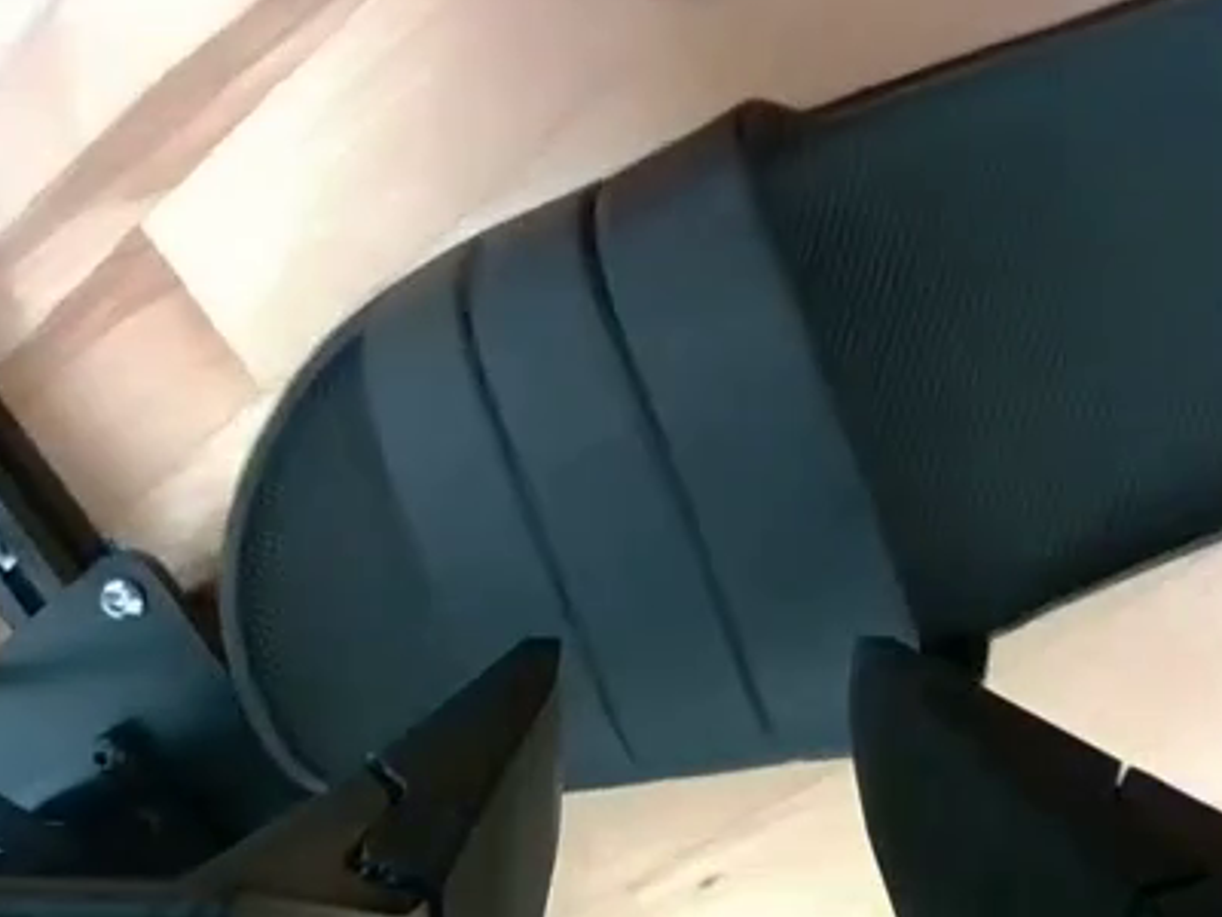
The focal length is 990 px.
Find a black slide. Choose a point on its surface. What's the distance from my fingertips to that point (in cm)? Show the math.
Where the fingertips would meet: pixel (678, 678), depth ≈ 11.0 cm
Black slide: pixel (988, 325), depth ≈ 16.2 cm
Forward = object depth − fingertip depth = 16.2 − 11.0 = 5.2 cm
Right of the fingertips ≈ 5.6 cm
Down from the fingertips ≈ -4.9 cm
Straight-line distance = √(forward² + right² + down²) = √(5.2² + 5.6² + (-4.9)²) = 9.1 cm
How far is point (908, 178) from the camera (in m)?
0.160
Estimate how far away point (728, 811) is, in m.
0.223
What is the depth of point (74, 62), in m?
0.219
